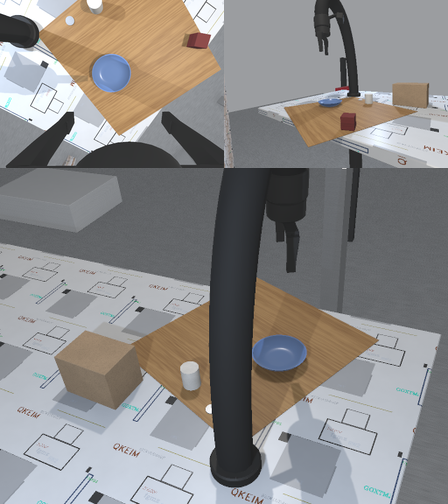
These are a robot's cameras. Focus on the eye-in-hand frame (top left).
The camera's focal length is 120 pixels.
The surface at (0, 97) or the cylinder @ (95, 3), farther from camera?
The surface at (0, 97)
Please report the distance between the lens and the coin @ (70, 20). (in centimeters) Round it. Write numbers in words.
Thirty-five centimetres
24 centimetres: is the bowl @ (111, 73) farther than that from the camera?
Yes
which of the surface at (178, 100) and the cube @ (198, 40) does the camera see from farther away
The surface at (178, 100)
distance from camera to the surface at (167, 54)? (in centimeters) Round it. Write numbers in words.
Thirty-eight centimetres
